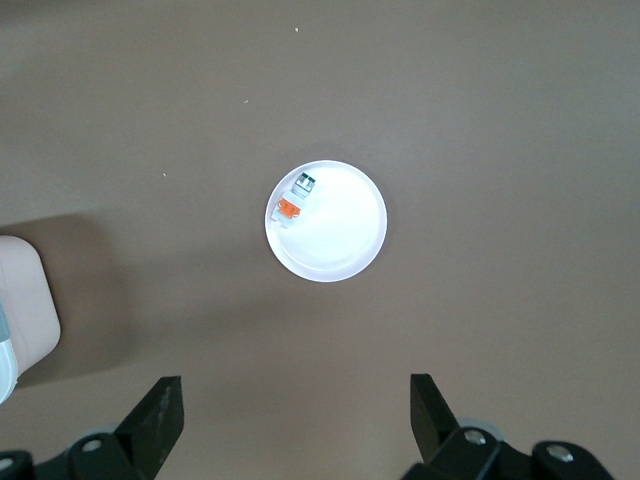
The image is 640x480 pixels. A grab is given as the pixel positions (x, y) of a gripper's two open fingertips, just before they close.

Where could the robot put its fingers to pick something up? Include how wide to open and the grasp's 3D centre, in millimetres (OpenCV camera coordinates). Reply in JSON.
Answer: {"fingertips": [[264, 244], [287, 236]], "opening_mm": 38, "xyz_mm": [-72, -2, 602]}

